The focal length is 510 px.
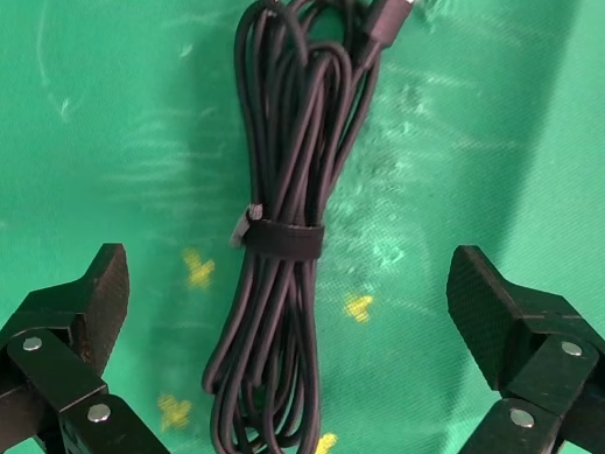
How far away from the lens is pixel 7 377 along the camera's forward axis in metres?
0.10

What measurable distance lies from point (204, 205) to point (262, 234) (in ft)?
0.11

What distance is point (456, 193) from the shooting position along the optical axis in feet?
0.60

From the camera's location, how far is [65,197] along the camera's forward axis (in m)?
0.18

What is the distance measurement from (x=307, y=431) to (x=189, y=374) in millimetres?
51

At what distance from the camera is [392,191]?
181 millimetres

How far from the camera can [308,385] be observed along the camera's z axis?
170 mm

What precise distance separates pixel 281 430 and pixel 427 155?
10.9 centimetres

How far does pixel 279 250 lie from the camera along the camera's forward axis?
0.16 metres

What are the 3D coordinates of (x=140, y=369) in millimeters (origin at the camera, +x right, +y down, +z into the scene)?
(-63, 55, 191)

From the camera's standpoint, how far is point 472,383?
0.20 metres

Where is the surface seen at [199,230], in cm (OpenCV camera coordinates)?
(-3.7, 0.1, 18.2)

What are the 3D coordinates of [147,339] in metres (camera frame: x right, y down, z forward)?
(-0.059, 0.043, 0.189)

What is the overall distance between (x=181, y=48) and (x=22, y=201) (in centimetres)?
8.0

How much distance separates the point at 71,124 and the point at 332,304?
0.372ft

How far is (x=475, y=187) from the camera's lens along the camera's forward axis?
18.2cm

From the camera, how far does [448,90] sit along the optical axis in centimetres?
17.5

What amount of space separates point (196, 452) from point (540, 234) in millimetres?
154
